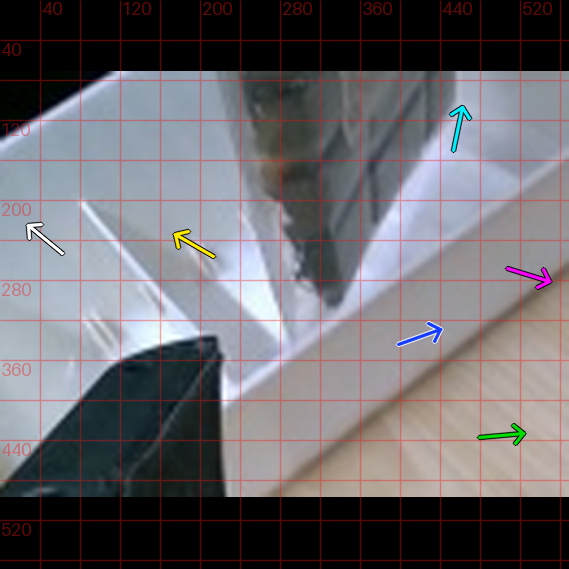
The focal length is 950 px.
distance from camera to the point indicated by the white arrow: 14.2 inches
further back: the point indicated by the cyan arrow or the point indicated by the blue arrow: The point indicated by the cyan arrow
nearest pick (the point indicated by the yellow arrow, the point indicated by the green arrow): The point indicated by the green arrow
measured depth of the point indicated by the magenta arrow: 12.6 inches
